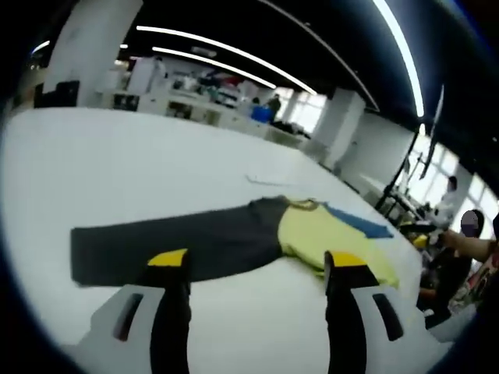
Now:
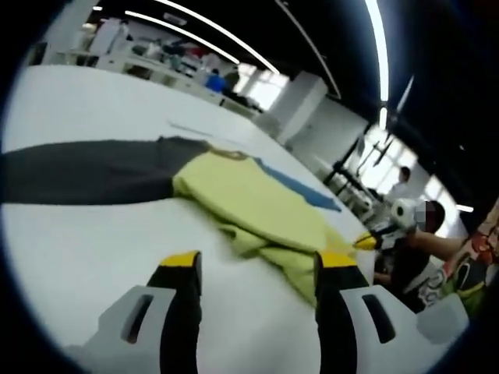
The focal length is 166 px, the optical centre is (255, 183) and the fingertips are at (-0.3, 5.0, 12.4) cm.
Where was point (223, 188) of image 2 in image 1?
[312, 242]
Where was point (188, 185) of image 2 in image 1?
[291, 246]
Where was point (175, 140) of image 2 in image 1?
[263, 202]
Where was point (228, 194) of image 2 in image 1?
[317, 247]
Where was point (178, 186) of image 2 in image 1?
[285, 249]
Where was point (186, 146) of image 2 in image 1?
[272, 205]
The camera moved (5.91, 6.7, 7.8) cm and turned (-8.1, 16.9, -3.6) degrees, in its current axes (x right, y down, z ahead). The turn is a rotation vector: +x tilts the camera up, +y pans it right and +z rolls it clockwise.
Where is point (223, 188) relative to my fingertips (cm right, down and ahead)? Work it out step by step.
In image 1: (312, 242)
Lens distortion: too large to triangulate
Depth by eye: about 24.6 cm
Right of the camera: about -4.9 cm
Down from the camera: about 0.9 cm
Offset = (right, down, depth) - fingertips = (-4.9, 0.9, 24.6) - (-0.3, 5.0, 12.4) = (-4.6, -4.1, 12.2) cm
Would closing now pinch that exact spot? no
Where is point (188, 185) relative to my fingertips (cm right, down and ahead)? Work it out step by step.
In image 1: (291, 246)
Lens distortion: too large to triangulate
Depth by eye: about 18.8 cm
Right of the camera: about -8.1 cm
Down from the camera: about 0.2 cm
Offset = (right, down, depth) - fingertips = (-8.1, 0.2, 18.8) - (-0.3, 5.0, 12.4) = (-7.8, -4.8, 6.4) cm
Would closing now pinch that exact spot? no
